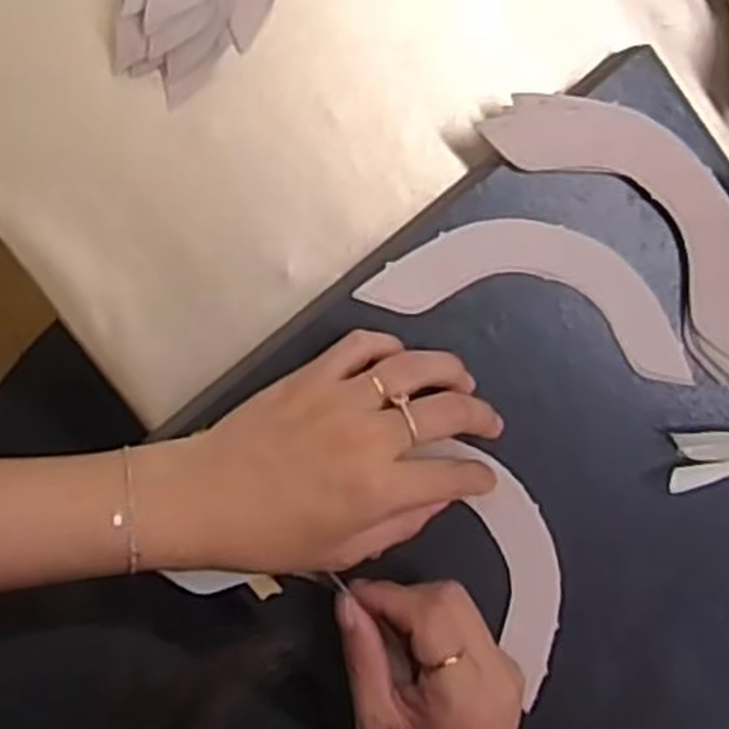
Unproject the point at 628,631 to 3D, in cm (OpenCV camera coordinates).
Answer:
(13.0, 13.1, 46.8)

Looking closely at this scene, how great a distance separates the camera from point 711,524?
1.526 feet

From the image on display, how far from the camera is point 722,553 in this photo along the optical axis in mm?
469

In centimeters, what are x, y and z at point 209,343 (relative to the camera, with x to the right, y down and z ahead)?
(-7.1, -1.0, 44.3)

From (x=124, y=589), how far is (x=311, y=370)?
0.474ft

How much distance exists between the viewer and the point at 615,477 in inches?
18.03

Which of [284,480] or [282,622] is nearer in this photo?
[284,480]

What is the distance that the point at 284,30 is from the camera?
43.0 cm

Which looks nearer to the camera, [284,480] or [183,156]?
[284,480]

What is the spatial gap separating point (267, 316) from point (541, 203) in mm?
136

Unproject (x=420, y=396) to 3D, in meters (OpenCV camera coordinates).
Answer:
(0.024, 0.013, 0.402)

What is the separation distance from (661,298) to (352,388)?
0.516ft

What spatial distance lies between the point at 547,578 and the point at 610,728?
0.083 metres

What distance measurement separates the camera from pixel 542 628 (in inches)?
18.05

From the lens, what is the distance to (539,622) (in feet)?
1.504

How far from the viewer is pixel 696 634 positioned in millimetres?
474

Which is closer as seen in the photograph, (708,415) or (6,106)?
(6,106)

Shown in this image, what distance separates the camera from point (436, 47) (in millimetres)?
442

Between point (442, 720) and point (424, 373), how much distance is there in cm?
14.1

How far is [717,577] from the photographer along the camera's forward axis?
47.1 cm

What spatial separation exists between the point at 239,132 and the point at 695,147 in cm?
21.0
